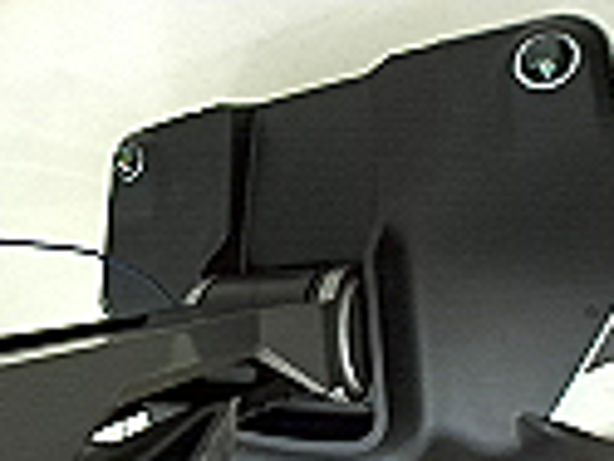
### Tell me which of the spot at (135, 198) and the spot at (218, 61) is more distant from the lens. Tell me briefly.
It would be the spot at (218, 61).

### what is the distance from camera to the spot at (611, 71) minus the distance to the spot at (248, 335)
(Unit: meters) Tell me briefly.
It's 0.078 meters deeper.

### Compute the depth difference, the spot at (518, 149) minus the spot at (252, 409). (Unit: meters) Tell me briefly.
Around 0.078 meters deeper.

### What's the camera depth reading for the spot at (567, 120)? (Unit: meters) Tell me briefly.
It's roughly 0.388 meters from the lens.

